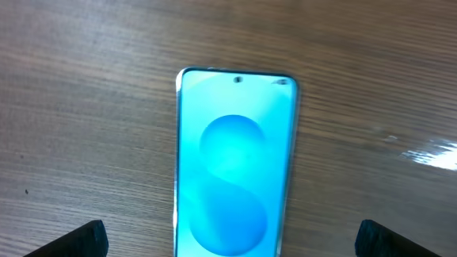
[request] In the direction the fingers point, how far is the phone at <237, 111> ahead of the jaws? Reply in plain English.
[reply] The gripper's remaining advance to be level with the phone at <237, 111> is 0.078 meters.
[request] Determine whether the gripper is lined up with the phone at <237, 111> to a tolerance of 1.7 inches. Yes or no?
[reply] Yes.
